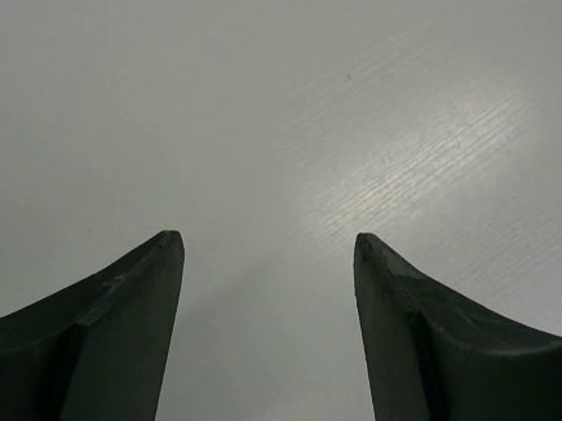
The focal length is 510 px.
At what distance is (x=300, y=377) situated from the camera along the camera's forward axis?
307 millimetres

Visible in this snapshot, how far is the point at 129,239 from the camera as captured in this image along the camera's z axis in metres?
0.31

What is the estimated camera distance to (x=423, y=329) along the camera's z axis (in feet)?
0.26

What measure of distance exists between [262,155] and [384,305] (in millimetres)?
219

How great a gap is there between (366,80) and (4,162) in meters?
0.23

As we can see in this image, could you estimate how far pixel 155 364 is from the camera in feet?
0.41

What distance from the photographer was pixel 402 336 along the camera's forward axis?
8.8 cm

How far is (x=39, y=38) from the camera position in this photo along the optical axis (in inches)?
12.40

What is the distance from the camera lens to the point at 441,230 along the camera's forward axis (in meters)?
0.32

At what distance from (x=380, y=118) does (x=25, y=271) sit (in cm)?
23.8

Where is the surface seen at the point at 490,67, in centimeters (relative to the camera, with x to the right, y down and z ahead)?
(13.7, -9.3, 32.3)

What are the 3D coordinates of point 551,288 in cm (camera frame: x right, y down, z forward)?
(16.9, 4.9, 31.5)

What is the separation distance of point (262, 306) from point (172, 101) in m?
0.14

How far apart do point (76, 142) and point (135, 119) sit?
3.8cm

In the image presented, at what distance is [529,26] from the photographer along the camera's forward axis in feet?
1.07

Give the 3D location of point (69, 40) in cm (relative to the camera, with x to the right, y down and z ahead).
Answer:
(-13.5, -10.8, 31.5)

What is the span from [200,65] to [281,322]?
168 mm

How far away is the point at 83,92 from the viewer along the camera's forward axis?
313 mm
